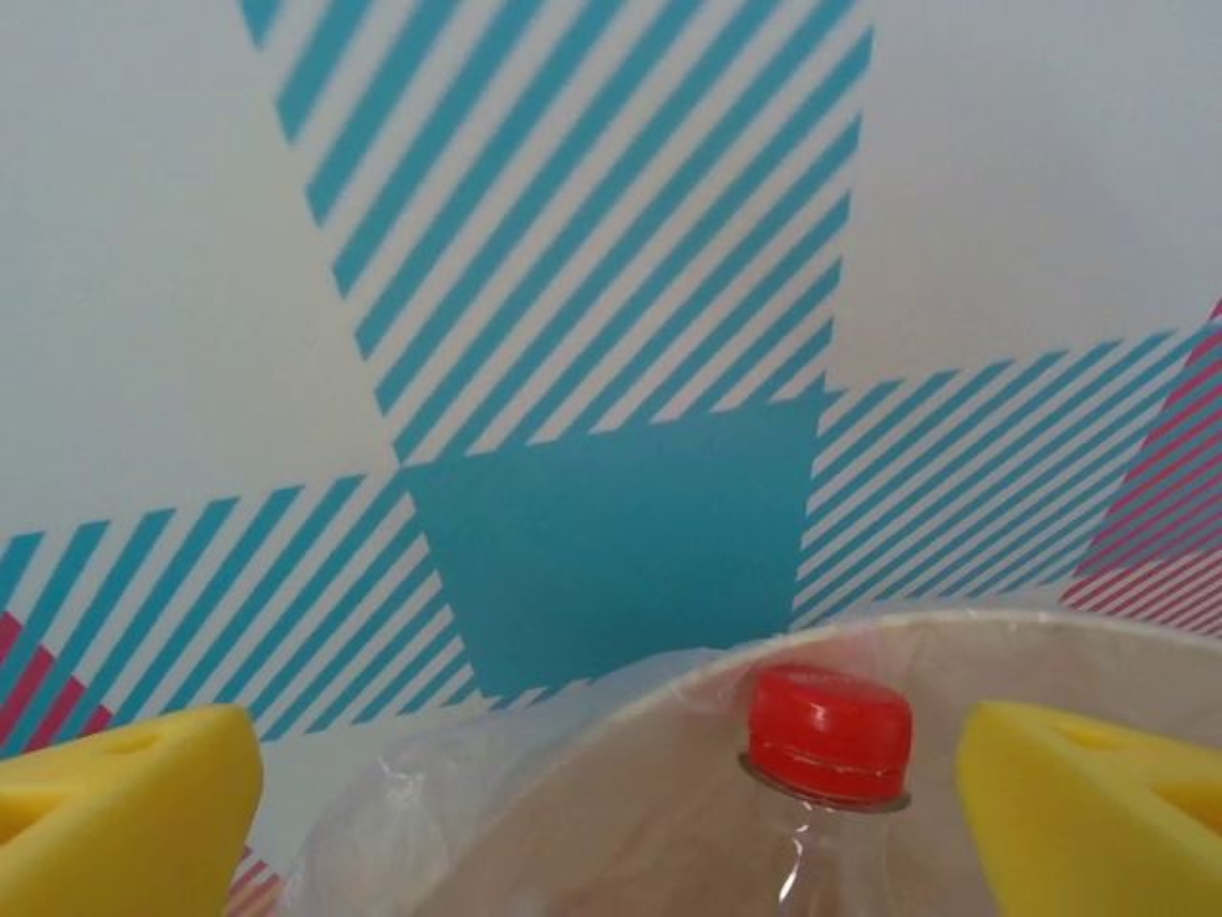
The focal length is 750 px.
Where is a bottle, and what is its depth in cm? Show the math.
Pixel: (829, 734)
Edge pixels: (759, 788), (908, 796)
Span in the image = √((908 - 759)² + (796 - 788)²) = 149 px
Real span ≈ 2.8 cm
Distance from the camera = focal length × real span / span in the image = 750 × 2.8 / 149 = 14.1 cm
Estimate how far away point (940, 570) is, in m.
0.203
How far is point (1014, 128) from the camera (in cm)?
12.4
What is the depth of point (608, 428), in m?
0.151
